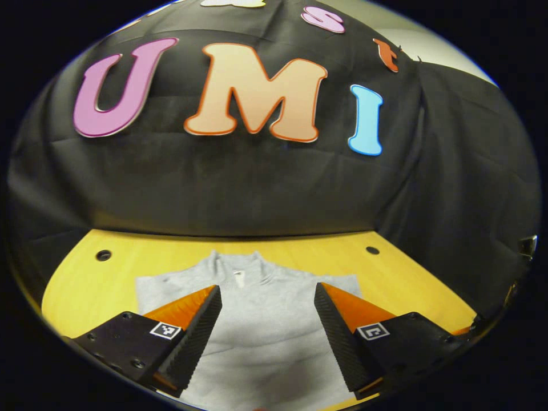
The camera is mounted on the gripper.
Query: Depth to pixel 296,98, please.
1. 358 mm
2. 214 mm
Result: 1
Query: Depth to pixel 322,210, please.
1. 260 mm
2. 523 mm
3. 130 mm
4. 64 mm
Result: 2
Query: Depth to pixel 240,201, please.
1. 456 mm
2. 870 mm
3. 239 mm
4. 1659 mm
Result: 1
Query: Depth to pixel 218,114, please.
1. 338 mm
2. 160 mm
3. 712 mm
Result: 1
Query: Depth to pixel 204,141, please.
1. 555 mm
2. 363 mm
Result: 2
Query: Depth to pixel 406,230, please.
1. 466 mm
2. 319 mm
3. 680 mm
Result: 3
